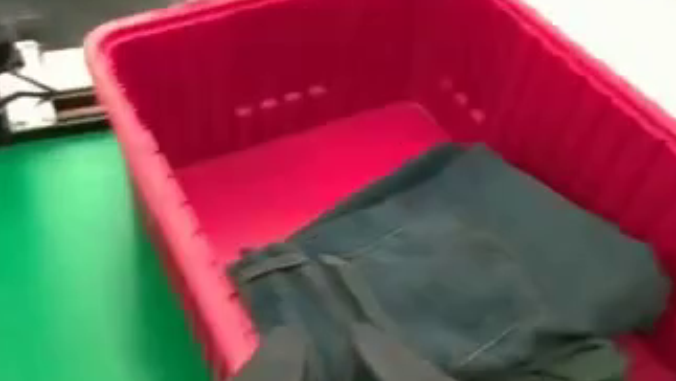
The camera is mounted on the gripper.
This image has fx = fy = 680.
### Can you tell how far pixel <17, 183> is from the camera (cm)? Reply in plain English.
From the viewpoint of this photo, pixel <17, 183> is 80 centimetres away.

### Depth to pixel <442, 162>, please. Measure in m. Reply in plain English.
The camera is separated from pixel <442, 162> by 0.75 metres.

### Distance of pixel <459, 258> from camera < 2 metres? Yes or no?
Yes.

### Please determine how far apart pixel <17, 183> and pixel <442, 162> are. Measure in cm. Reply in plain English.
The 3D distance between pixel <17, 183> and pixel <442, 162> comes to 51 centimetres.

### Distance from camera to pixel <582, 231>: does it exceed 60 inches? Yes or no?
No.

